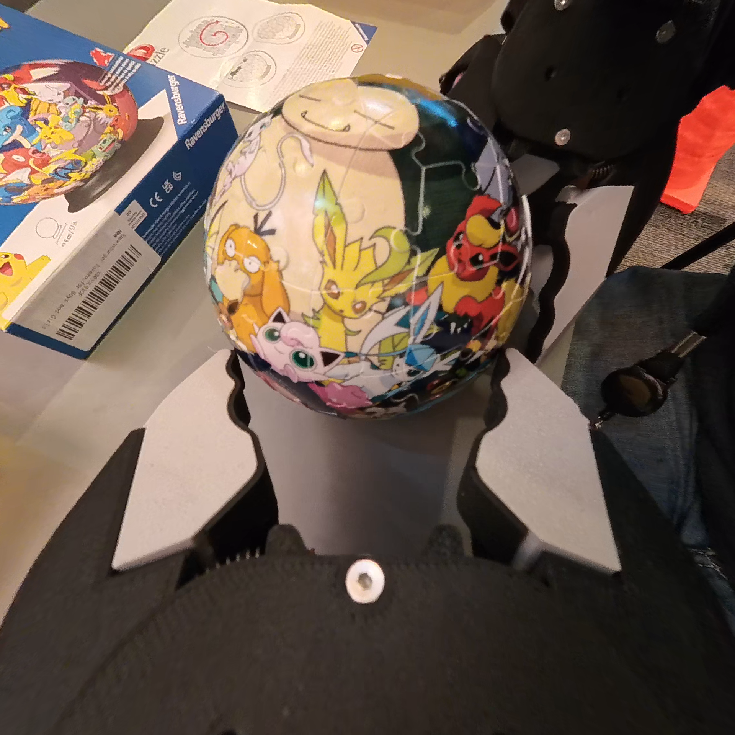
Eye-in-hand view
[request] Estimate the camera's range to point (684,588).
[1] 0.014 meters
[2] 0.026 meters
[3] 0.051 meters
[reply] 3
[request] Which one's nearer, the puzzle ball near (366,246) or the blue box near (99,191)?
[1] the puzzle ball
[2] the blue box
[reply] 1
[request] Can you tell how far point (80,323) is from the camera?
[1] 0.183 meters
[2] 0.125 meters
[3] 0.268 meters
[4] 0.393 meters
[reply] 1
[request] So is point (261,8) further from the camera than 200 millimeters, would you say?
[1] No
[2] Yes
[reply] 2
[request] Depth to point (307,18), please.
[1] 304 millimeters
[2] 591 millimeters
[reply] 1
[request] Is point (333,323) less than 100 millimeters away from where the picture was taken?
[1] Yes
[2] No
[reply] 1
